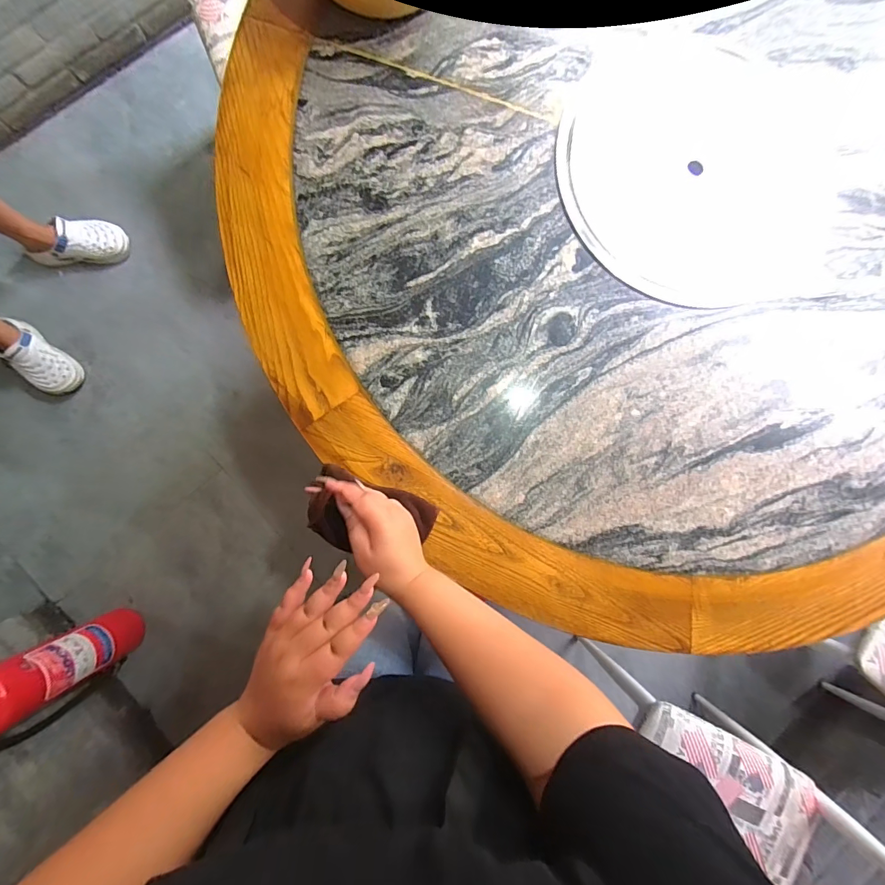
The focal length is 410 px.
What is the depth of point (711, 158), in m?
0.552
